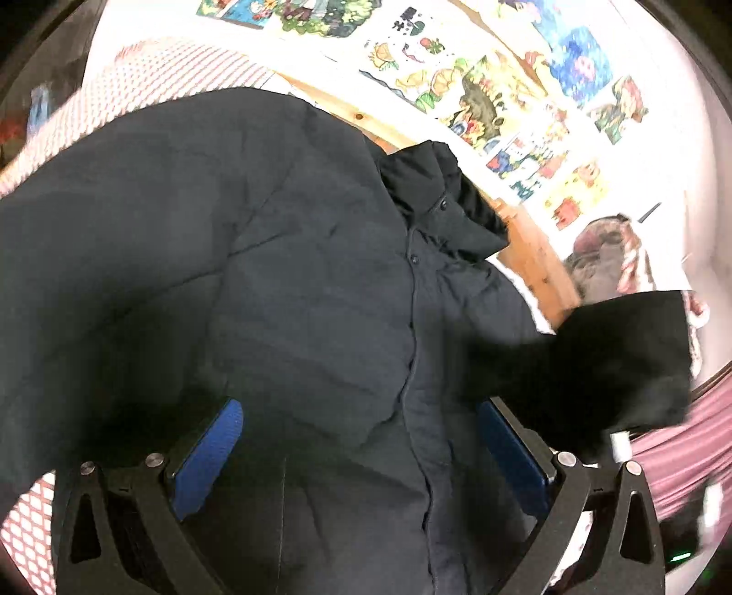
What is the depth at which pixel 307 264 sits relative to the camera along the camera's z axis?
224 millimetres

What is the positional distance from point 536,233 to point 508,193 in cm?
21.9

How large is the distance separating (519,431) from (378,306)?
0.644 feet

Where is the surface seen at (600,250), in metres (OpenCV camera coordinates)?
(0.650, -0.183, 0.546)

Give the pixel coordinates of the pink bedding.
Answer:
(150, 73)

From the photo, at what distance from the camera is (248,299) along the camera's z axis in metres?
0.176

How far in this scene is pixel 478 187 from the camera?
905 mm

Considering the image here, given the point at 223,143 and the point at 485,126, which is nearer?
the point at 223,143

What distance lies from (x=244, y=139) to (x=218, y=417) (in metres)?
0.205

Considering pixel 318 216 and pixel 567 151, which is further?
pixel 567 151

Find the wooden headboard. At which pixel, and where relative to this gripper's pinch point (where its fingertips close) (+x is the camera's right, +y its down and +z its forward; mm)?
[526, 238], offset (574, -310, 707)

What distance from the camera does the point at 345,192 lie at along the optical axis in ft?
0.885

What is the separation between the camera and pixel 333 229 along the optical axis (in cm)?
25.4

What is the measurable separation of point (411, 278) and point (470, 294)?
0.390 ft

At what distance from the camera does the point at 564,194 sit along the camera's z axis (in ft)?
2.893

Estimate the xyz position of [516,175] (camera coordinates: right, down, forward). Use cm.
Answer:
(58.1, -53.3, 84.8)

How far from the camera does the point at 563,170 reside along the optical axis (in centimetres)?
78.8

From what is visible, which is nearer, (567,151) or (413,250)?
(413,250)

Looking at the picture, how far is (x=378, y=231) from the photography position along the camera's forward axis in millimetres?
298
